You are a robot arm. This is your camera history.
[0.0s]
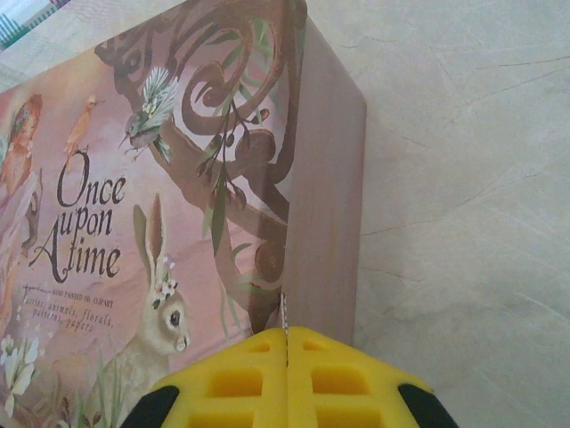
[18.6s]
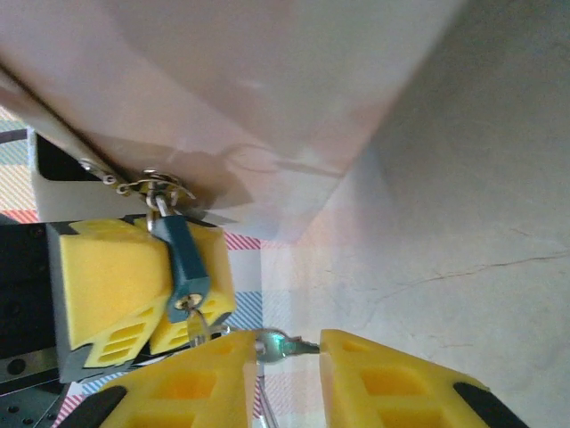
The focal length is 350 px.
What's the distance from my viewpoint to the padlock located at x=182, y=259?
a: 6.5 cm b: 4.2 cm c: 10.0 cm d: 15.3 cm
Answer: c
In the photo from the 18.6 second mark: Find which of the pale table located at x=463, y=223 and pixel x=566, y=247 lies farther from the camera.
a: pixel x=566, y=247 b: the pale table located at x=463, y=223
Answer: b
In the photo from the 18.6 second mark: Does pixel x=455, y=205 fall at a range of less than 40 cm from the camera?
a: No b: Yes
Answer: b
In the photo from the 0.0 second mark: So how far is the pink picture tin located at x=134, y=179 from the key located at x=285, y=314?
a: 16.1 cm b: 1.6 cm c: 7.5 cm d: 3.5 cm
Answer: c
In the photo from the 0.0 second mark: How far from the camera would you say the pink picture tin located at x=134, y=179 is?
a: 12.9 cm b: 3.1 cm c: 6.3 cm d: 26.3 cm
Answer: a
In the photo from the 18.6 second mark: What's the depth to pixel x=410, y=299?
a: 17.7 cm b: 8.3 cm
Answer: a
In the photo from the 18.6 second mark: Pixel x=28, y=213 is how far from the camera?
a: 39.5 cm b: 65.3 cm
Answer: b
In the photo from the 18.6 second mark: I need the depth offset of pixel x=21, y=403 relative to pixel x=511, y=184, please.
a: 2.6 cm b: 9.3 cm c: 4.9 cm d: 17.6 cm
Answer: b
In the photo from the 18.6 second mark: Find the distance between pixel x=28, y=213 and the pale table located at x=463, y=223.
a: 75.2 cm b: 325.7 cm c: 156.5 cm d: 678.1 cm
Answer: a
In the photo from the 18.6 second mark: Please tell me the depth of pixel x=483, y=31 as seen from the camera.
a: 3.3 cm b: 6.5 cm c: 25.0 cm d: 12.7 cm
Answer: d
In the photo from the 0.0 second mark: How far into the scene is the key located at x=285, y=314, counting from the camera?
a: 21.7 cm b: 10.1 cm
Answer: b
